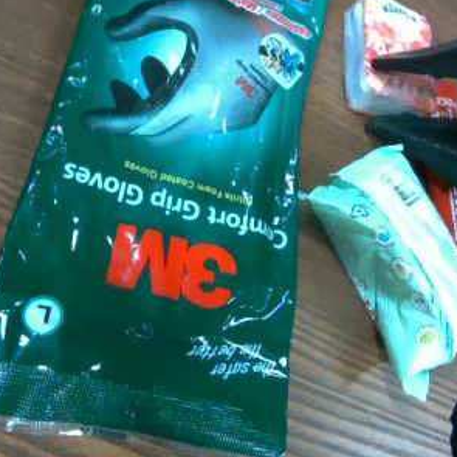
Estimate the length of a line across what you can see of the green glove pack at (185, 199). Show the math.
Actual size ≈ 13.0 cm
Opposite edges: (29, 177), (296, 216)
Apparent size = √((296 − 29)² + (216 − 177)²) = 270 px
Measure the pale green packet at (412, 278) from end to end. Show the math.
Actual size ≈ 11.1 cm
Opposite edges: (355, 163), (453, 359)
Apparent size = √((453 − 355)² + (359 − 163)²) = 219 px
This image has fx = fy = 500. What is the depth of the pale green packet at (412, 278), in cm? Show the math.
Depth = focal length × actual size ÷ apparent size = 500 × 11.1 ÷ 219 = 25.3 cm
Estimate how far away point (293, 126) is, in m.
0.270
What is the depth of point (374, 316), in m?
0.276
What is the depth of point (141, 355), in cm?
21.4
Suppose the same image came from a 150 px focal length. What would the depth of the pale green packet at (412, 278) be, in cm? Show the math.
Depth = focal length × actual size ÷ apparent size = 150 × 11.1 ÷ 219 = 7.6 cm
